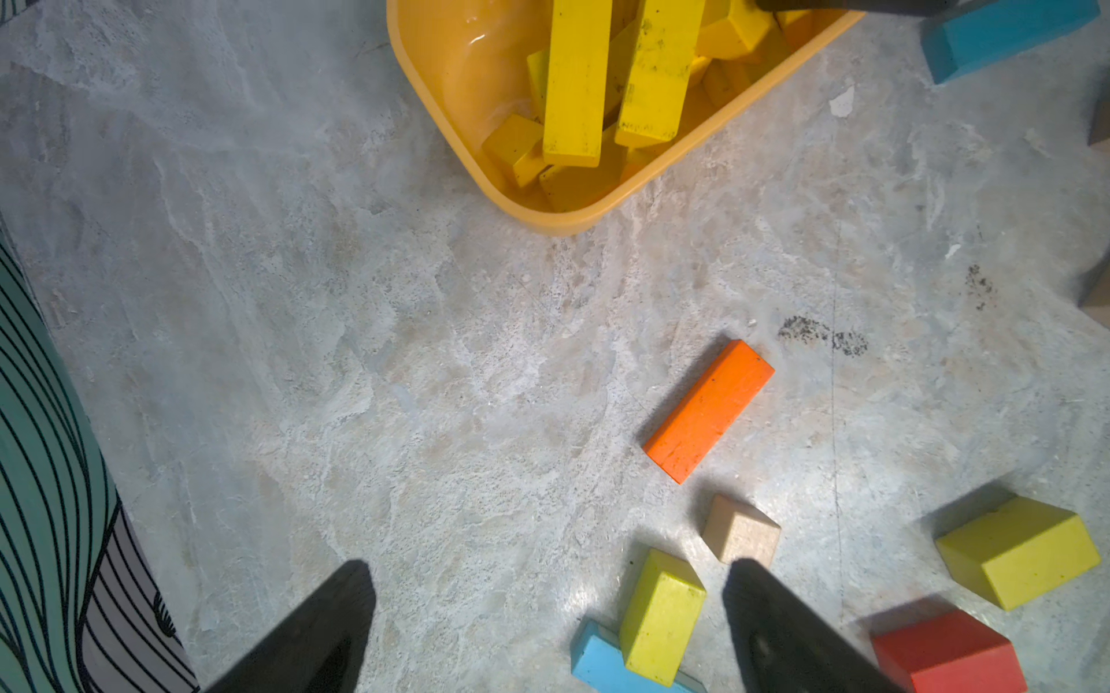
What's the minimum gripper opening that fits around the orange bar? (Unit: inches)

1.2 inches.

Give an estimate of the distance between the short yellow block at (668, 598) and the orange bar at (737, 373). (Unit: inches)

5.1 inches.

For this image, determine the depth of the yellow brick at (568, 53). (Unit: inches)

7.6 inches.

